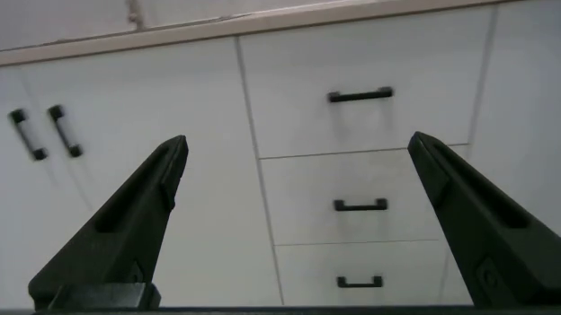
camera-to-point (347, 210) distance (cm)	57.1
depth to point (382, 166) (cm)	55.1
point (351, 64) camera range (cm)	48.0
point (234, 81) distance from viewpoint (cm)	50.6
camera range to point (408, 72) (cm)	47.9
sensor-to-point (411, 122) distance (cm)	51.3
